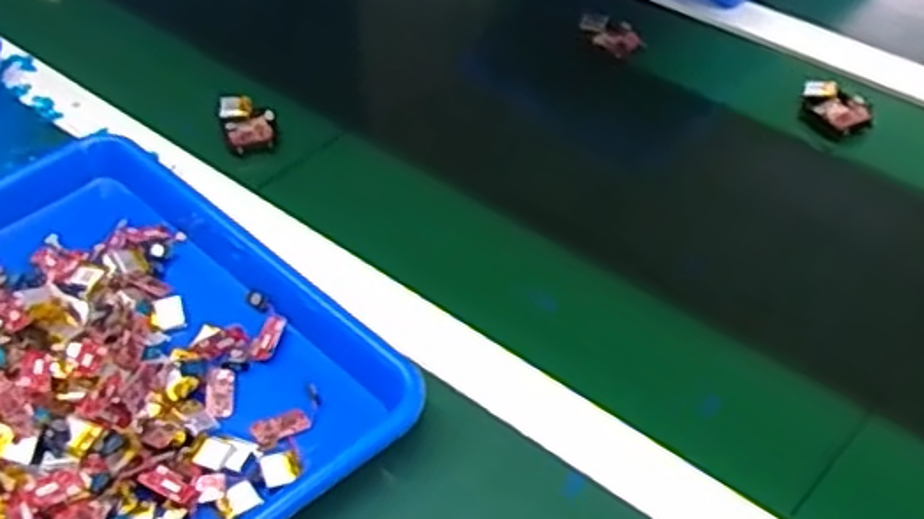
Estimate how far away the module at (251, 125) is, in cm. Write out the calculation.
Endpoints: (240, 95), (240, 156)
Real span ≈ 4.6 cm
Span in the image = 156 - 95 = 61 px
Focal length ≈ 1000 px
Depth = focal length * real span / span in the image = 1000 * 4.6 / 61 = 75.4 cm
